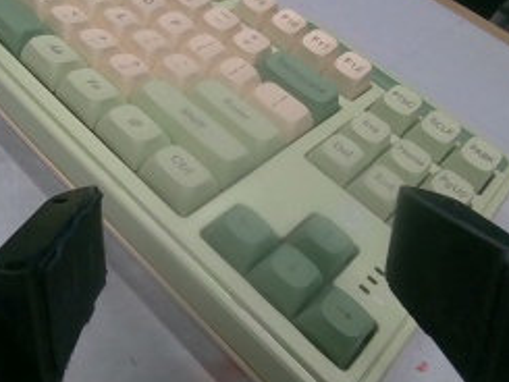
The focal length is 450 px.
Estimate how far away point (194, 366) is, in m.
0.137
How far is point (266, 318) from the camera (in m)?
0.128
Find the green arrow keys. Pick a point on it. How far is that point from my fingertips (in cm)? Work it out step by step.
Where the fingertips would meet: pixel (246, 229), depth: about 11.2 cm
Green arrow keys: pixel (291, 264), depth: about 13.3 cm
Forward = object depth - fingertip depth = 13.3 - 11.2 = 2.1 cm
Right of the fingertips: about 1.5 cm
Down from the fingertips: about 1.2 cm
Distance = sqrt(forward^2 + right^2 + down^2) = sqrt(2.1^2 + 1.5^2 + 1.2^2) = 2.8 cm
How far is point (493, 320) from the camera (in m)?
0.072
